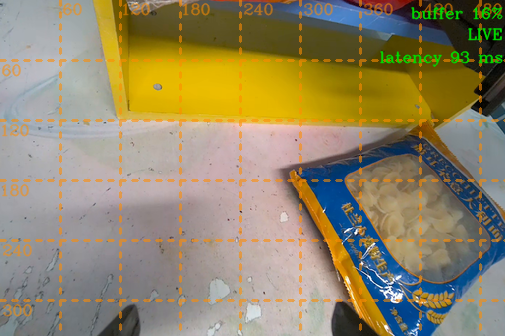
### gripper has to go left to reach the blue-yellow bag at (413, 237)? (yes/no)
no

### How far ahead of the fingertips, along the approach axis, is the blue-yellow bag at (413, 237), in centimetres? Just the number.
12.6

